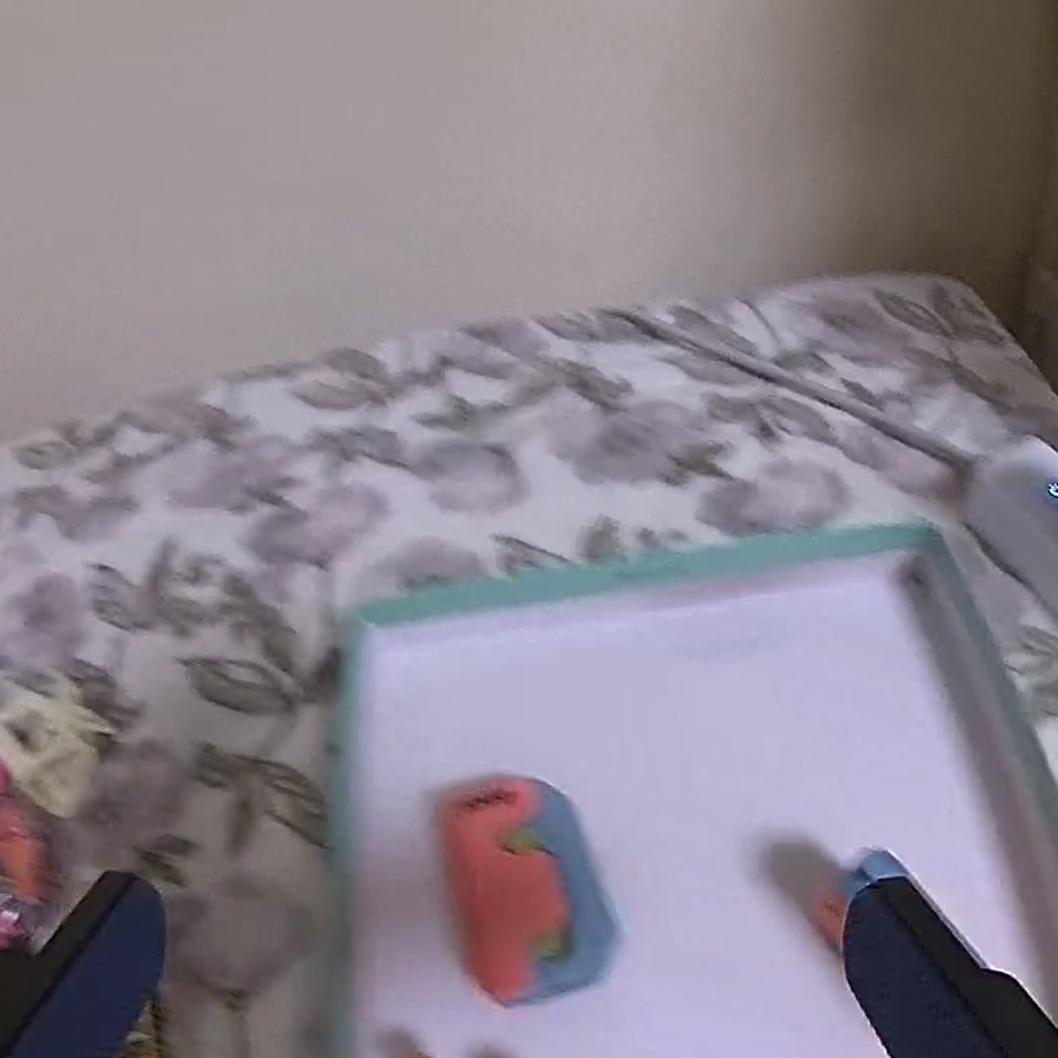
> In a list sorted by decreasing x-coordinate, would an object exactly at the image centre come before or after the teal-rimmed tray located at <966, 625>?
after
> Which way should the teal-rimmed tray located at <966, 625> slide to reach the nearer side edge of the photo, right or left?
right
